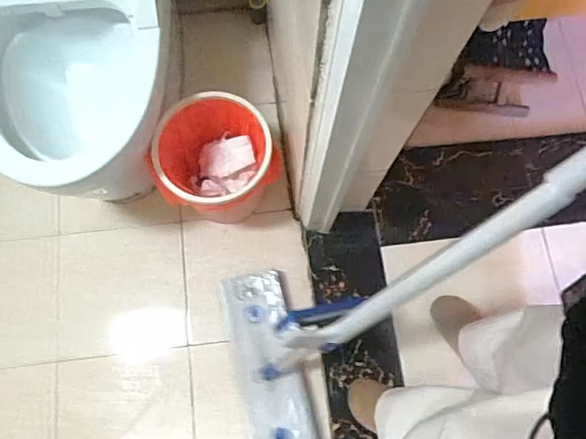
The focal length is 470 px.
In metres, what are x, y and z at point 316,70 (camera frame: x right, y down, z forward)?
(0.028, -0.173, 0.547)

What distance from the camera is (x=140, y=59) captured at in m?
1.050

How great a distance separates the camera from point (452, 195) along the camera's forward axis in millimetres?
1178

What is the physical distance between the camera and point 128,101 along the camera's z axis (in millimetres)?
1105

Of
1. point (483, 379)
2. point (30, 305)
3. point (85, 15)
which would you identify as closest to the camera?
point (85, 15)

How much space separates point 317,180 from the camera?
2.665 feet

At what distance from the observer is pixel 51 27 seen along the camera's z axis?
919mm

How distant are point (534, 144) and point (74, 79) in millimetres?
1120

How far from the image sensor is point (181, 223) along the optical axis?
1.174m

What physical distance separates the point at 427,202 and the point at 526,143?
32.1 centimetres

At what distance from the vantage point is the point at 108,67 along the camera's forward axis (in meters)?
1.032

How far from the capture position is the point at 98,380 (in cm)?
107.7

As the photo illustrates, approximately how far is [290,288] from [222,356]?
22.2 cm

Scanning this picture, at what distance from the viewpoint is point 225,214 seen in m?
1.176

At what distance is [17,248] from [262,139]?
643mm

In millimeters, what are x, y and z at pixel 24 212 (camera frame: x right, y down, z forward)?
(-635, -17, 1119)

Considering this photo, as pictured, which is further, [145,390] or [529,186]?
[529,186]

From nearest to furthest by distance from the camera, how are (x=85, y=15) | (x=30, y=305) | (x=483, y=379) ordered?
(x=85, y=15)
(x=483, y=379)
(x=30, y=305)

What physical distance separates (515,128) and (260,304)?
80.4 centimetres

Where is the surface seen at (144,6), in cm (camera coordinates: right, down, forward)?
(-27.2, -38.8, 86.4)

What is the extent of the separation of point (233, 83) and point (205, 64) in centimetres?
8.7

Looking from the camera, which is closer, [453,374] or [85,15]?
[85,15]
